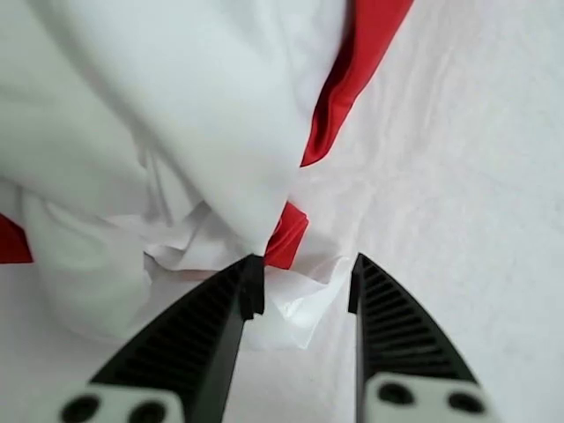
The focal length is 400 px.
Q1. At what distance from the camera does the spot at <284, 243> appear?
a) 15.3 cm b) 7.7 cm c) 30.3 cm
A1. a

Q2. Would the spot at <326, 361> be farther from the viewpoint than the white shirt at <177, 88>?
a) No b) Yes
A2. b

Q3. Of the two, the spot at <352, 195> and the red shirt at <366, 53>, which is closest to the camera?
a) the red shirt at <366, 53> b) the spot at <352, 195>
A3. a

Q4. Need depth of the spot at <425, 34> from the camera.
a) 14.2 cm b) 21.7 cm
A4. a

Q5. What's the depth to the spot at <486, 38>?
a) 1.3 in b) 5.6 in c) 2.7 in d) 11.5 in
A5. b

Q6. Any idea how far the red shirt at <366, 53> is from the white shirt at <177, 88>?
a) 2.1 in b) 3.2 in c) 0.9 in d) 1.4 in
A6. a

